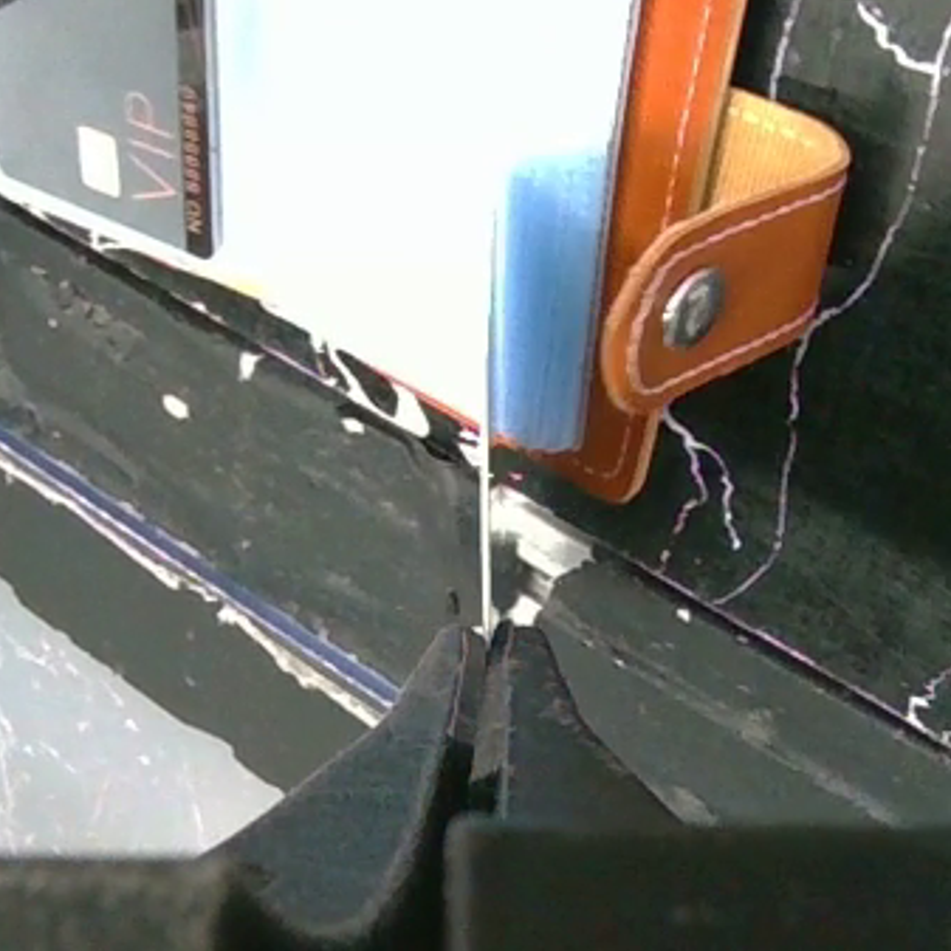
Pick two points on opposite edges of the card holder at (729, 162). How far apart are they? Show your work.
Real size ≈ 2.7 cm
Edge pixels: (620, 144), (841, 188)
Apparent size = √((841 - 620)² + (188 - 144)²) = 225 px
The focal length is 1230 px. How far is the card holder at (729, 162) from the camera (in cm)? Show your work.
Distance = focal length · real size / apparent size = 1230 · 2.7 / 225 = 14.8 cm
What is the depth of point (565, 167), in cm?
15.4
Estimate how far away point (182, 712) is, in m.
0.310
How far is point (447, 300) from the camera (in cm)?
17.8
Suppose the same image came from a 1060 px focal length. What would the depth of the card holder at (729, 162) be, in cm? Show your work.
Distance = focal length · real size / apparent size = 1060 · 2.7 / 225 = 12.7 cm
